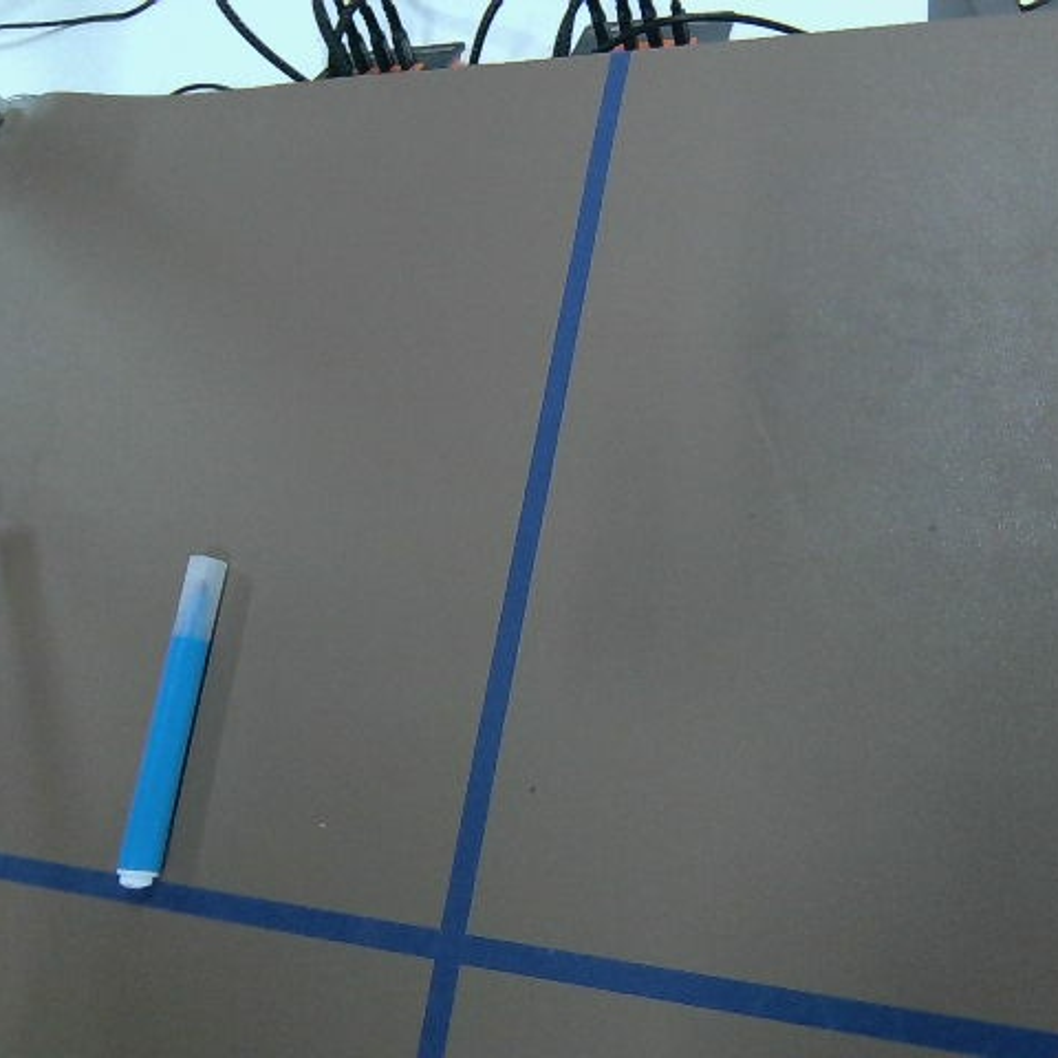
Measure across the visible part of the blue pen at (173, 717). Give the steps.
Physical size ~ 13.2 cm
Edge pixels: (135, 886), (210, 558)
Size in pixels = sqrt((210 - 135)**2 + (886 - 558)**2) = 336 px
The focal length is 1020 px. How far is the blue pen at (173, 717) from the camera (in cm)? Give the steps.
Distance from the camera = focal length * physical size / size in pixels = 1020 * 13.2 / 336 = 40.1 cm
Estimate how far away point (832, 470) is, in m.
0.387
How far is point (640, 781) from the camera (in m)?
0.366
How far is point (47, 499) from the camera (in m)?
0.483
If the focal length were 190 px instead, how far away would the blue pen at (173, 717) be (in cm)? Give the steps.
Distance from the camera = focal length * physical size / size in pixels = 190 * 13.2 / 336 = 7.5 cm
